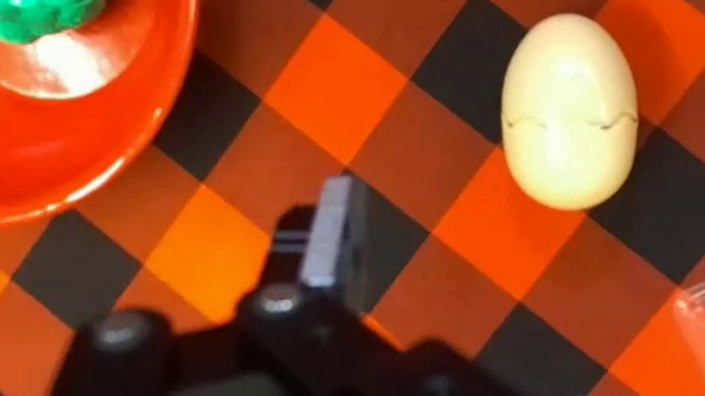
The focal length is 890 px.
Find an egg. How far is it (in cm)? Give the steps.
Position in the image: (571, 94)
Edges: (569, 15), (569, 209)
Apparent size = 209 - 15 = 194 px
Real size ~ 6.4 cm
Distance = focal length * real size / apparent size = 890 * 6.4 / 194 = 29.4 cm
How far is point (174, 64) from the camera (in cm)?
28.8
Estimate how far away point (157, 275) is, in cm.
35.5
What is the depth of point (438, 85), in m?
0.332
